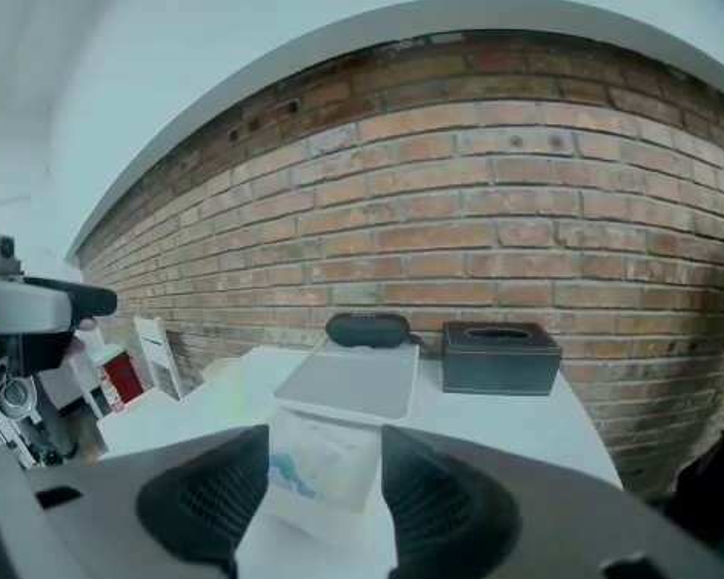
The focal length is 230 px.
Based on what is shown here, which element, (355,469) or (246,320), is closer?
(355,469)

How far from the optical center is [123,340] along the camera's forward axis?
1103mm

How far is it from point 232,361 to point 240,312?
31.4 centimetres

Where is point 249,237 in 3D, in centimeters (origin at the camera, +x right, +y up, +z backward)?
(-30.0, 14.8, -58.0)

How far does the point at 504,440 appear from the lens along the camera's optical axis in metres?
0.277

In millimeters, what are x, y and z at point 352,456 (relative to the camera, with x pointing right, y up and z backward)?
(-6, -221, -261)

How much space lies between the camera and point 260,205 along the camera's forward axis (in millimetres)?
548

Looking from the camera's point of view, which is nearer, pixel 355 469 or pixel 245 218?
pixel 355 469

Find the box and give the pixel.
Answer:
[329, 467]

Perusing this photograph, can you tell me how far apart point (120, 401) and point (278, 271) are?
3.482 feet

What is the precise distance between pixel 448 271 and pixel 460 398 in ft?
0.802

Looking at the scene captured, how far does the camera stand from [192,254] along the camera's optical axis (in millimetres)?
664

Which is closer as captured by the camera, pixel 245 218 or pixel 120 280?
pixel 245 218

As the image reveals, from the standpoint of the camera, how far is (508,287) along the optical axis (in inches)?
17.30

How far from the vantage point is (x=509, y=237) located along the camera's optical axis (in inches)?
16.49

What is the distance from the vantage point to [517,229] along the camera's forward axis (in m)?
0.411

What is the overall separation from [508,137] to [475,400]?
1.575 feet

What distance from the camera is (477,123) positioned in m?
0.383
